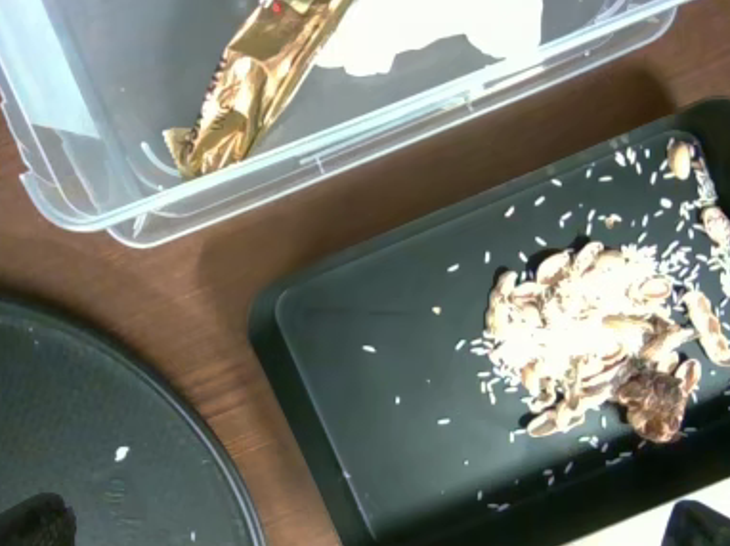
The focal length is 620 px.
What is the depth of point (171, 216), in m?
0.33
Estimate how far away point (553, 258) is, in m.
0.34
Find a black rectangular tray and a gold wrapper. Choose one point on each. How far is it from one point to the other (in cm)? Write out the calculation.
Black rectangular tray: at (455, 497), depth ~ 35.7 cm
Gold wrapper: at (274, 48), depth ~ 28.3 cm
Difference across the image ~ 24.7 cm
Depth difference = 35.7 - 28.3 = 7.4 cm
Straight-line distance = sqrt(difference across the image**2 + depth difference**2) = sqrt(24.7**2 + 7.4**2) = 25.8 cm
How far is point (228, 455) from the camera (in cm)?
35.1
